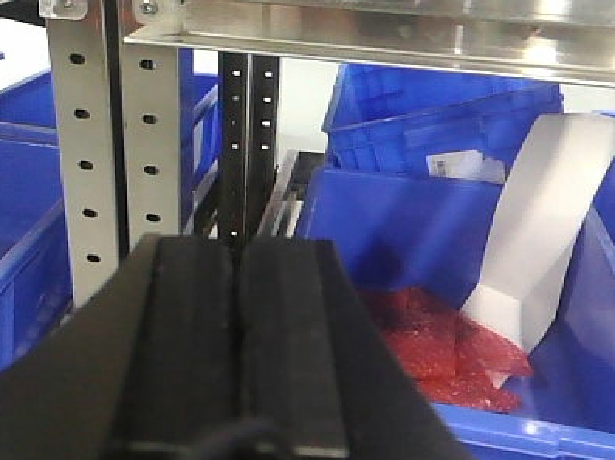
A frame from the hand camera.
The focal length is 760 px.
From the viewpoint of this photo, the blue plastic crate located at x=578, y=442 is 58.8 cm away.
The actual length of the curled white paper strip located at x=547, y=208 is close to 27.7 cm.
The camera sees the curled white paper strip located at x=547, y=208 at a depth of 88.8 cm.
